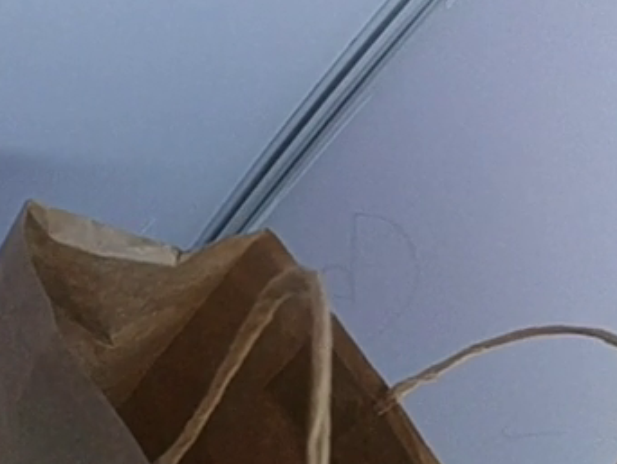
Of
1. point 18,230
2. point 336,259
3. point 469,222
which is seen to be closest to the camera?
point 18,230

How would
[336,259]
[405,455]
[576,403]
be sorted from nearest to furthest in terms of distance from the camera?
[405,455] < [576,403] < [336,259]

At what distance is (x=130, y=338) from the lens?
0.793ft

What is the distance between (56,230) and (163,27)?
0.31 metres

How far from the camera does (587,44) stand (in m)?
0.50

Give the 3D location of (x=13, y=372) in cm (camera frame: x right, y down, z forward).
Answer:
(-9.0, 4.2, 16.7)

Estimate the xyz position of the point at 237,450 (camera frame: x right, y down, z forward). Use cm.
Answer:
(-3.1, 9.5, 25.4)

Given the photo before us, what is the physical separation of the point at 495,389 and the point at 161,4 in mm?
439

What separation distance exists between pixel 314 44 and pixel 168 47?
0.541 feet

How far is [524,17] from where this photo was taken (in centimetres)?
53.1

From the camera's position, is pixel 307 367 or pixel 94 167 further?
pixel 94 167

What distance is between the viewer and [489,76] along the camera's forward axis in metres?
0.55

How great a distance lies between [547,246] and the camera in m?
0.52

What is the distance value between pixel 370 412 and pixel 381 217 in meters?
0.40

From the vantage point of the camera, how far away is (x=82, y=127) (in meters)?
0.46

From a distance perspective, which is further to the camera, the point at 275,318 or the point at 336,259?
the point at 336,259

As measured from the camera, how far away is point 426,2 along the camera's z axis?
0.58 meters

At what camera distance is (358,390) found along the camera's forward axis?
0.22 meters

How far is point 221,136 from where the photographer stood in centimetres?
59.1

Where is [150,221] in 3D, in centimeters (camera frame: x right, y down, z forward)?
(-16.3, -1.2, 61.8)

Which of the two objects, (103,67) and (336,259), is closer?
(103,67)

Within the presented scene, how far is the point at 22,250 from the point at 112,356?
0.293ft

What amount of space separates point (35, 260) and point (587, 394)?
0.48 metres
